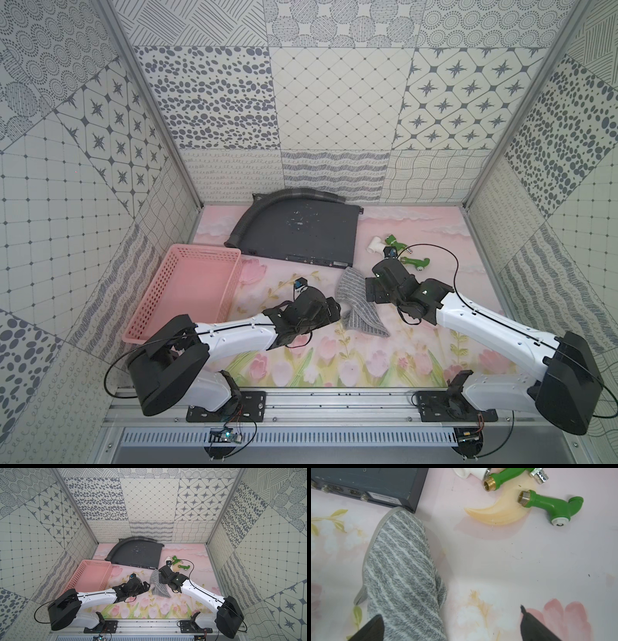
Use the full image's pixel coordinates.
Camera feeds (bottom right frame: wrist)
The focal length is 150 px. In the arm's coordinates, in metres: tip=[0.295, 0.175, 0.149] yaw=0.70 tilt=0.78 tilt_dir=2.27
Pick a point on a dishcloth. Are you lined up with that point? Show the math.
Dishcloth: at (403, 569)
Where the gripper would land if it went straight down: (451, 604)
Error right in the picture: about -0.061 m
Error up in the picture: about 0.041 m
Picture right, in the arm's axes = (cos(yaw), sin(yaw)) = (cos(0.70), sin(0.70)) = (0.765, 0.644)
Picture up, in the arm's axes = (-sin(yaw), cos(yaw)) = (-0.644, 0.765)
Move = error right * picture right + error up * picture up = -0.061 * (0.765, 0.644) + 0.041 * (-0.644, 0.765) = (-0.073, -0.008) m
Target = tip + move = (0.295, 0.175) + (-0.073, -0.008) = (0.222, 0.167) m
Distance to move = sqrt((-0.073)^2 + (-0.008)^2) = 0.073 m
Lined up (within 0.02 m)? 0.073 >= 0.02, so no
